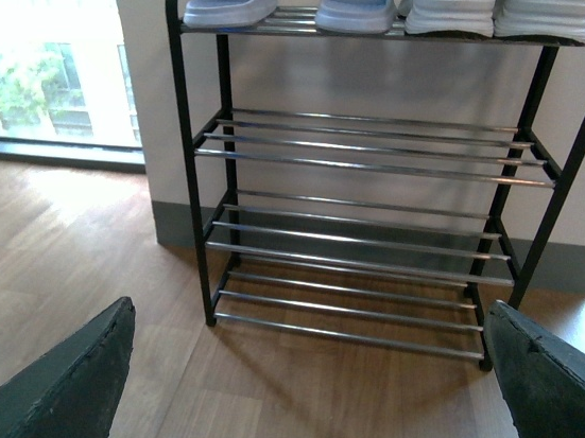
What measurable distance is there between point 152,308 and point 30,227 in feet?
1.60

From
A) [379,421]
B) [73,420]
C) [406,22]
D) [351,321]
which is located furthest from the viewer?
[351,321]

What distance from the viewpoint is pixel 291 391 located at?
0.67 m

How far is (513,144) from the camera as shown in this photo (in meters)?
0.64

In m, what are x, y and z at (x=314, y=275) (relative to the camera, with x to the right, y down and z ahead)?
(0.046, 0.117, 0.886)

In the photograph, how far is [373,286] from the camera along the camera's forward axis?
0.86m

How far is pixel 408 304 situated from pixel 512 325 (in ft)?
2.53

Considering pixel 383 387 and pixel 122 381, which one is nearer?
pixel 122 381

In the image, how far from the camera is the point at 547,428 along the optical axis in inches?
3.21

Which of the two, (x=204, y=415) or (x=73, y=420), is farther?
(x=204, y=415)

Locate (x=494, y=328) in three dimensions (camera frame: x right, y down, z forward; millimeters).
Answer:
(47, 25, 99)

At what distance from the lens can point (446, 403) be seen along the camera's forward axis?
0.66 meters

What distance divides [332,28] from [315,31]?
20mm

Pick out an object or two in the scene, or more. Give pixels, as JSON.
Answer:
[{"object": "shoe rack", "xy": [190, 171]}]

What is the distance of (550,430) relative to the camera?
3.18 inches

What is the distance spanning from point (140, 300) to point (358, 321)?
427 millimetres

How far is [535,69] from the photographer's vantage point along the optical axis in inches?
25.42

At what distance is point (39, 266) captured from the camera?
0.92m
